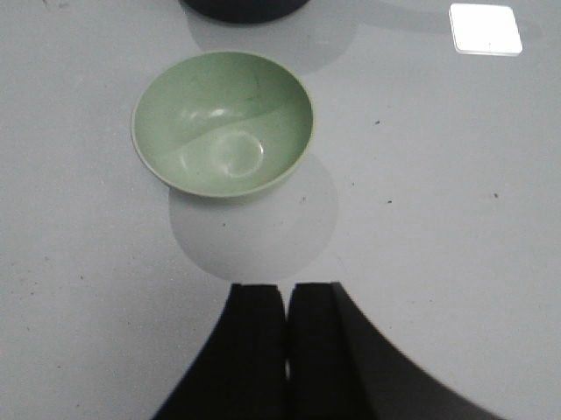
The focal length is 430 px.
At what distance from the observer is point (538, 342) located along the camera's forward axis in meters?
0.305

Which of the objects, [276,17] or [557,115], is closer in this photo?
[557,115]

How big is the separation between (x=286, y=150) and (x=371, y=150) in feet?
0.245

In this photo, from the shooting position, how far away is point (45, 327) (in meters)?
0.303

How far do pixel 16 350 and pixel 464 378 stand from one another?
0.996ft

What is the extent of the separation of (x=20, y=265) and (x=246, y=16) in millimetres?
300

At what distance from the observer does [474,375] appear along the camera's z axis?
0.964ft

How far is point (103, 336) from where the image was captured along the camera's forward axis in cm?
30.1

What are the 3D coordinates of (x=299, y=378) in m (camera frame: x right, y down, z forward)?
(0.004, 0.034, 0.082)

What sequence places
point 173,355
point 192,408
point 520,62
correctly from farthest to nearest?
point 520,62 → point 173,355 → point 192,408

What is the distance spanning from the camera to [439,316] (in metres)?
0.311

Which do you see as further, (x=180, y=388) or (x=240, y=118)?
(x=240, y=118)

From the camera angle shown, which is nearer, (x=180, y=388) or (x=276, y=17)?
(x=180, y=388)

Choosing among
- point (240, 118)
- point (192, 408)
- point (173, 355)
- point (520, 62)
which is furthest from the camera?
point (520, 62)

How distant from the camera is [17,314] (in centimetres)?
30.6

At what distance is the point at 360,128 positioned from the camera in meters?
0.384

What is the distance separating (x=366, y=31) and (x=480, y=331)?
0.297 meters

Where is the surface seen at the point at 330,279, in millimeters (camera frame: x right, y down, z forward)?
(40, 59, 321)

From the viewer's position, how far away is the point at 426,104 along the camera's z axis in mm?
397

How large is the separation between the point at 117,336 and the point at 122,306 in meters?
0.020

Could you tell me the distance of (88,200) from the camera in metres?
0.346

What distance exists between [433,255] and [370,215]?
0.056 metres

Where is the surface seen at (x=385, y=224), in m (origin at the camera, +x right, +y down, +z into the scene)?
(0.085, 0.020, 0.343)
